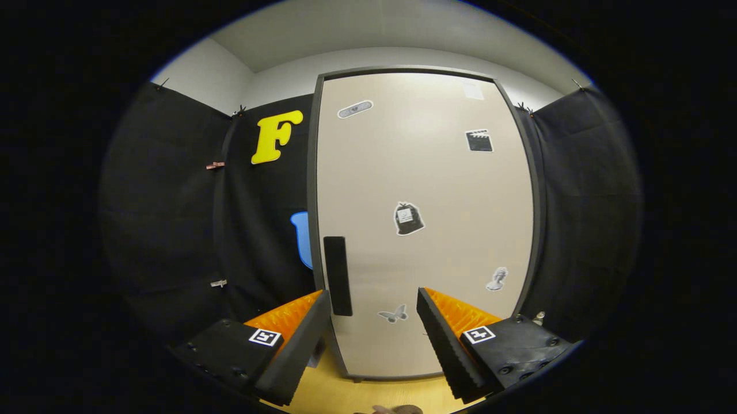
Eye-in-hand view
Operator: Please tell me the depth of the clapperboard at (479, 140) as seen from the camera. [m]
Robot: 0.238
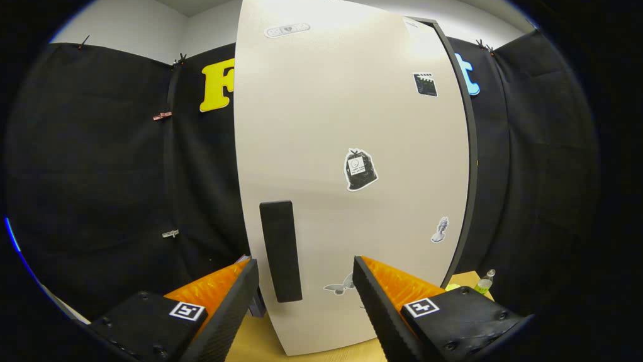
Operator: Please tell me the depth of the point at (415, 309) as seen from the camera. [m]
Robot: 0.066
